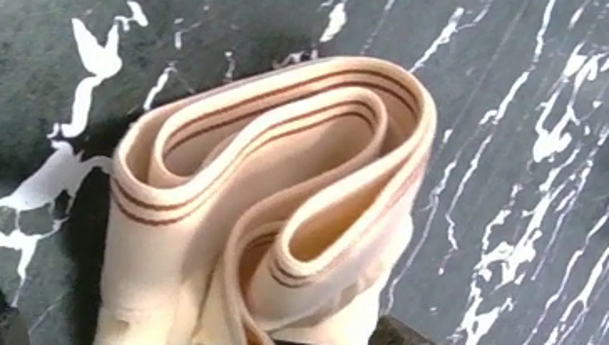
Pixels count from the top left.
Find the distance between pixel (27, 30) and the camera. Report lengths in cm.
about 12.2 centimetres
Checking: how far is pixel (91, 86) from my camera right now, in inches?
about 5.3 inches
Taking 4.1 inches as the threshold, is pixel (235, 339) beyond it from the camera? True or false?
true
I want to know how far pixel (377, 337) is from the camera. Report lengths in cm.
about 14.5 centimetres
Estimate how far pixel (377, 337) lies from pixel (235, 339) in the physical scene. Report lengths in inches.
about 1.4 inches
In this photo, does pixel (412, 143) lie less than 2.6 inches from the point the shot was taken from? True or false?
false
